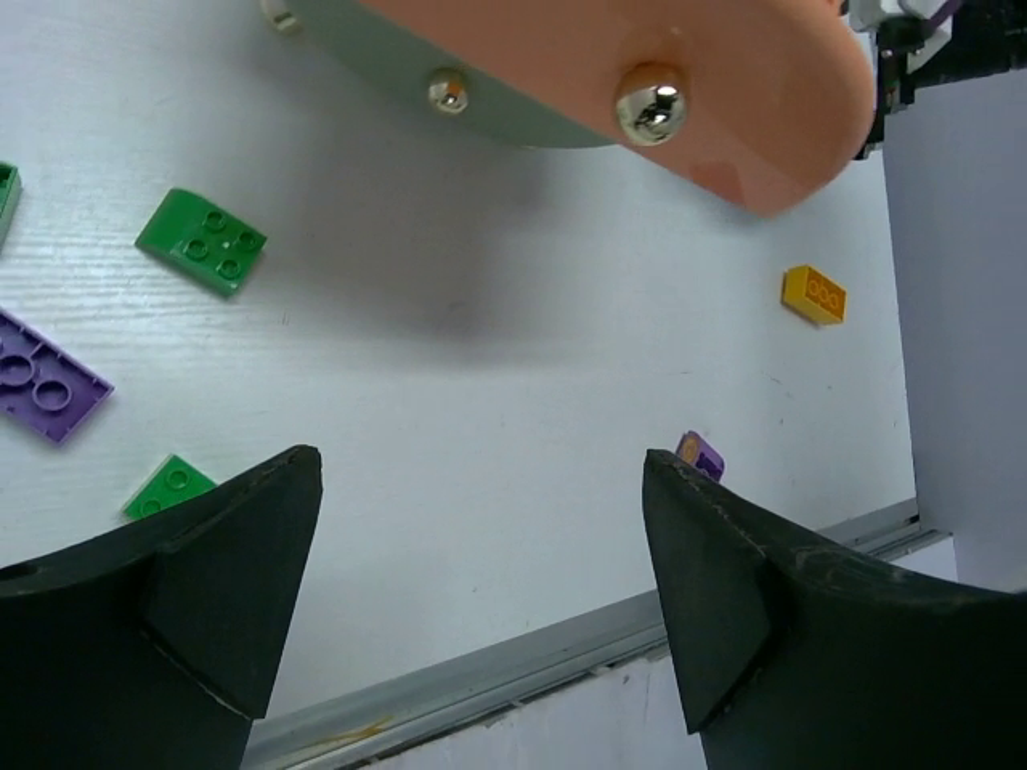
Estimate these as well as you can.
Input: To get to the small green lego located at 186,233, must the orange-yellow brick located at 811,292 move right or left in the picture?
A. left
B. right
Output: A.
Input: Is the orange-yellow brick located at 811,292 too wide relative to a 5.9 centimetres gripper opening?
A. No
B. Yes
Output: A.
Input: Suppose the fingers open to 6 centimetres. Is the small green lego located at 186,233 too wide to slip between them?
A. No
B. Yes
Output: A.
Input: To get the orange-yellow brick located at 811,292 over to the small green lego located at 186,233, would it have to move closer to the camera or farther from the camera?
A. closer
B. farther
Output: A.
